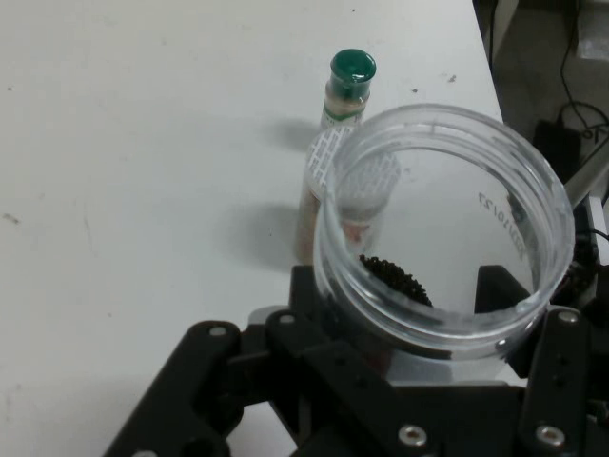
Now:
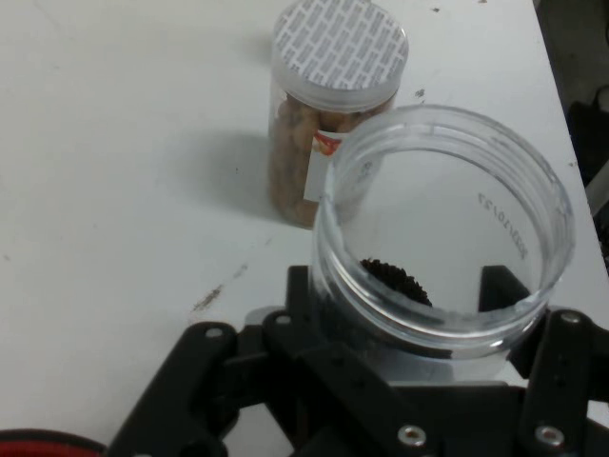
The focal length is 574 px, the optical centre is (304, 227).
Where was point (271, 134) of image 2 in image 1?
[301, 216]
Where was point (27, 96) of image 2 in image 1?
[107, 184]
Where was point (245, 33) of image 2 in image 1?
[267, 120]
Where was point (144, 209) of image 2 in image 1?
[206, 271]
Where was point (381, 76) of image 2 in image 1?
[381, 187]
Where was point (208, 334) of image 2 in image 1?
on the gripper
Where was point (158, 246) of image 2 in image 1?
[219, 298]
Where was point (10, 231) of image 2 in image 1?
[111, 294]
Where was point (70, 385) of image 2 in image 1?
hidden
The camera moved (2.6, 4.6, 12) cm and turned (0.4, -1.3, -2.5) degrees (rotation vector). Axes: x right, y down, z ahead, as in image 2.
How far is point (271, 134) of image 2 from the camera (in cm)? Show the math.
Same point in image 1: (301, 216)
Lens distortion: small
Without the rotation = (301, 216) rotated by (-0.4, 1.3, 2.5) degrees = (314, 220)
Disparity in y = 220 − 134 = 86 px
Pixels from centre = 220 − 227 = -7 px
Depth = (focal length × move down − pixels from centre × move ahead) ÷ disparity = (574 × 4.6 − (-7) × 12) ÷ 86 = (2640.4 − (-84)) ÷ 86 = 2724.4 ÷ 86 = 31.7 cm
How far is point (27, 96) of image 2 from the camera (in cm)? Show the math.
Same point in image 1: (107, 184)
Lens distortion: small
Without the rotation = (107, 184) rotated by (-0.4, 1.3, 2.5) degrees = (123, 180)
Disparity in x = 123 − 27 = 96 px
Pixels from centre = 123 − 304 = -181 px
Depth = (focal length × move right − pixels from centre × move ahead) ÷ disparity = (574 × 2.6 − (-181) × 12) ÷ 96 = (1492.4 − (-2172)) ÷ 96 = 3664.4 ÷ 96 = 38.2 cm
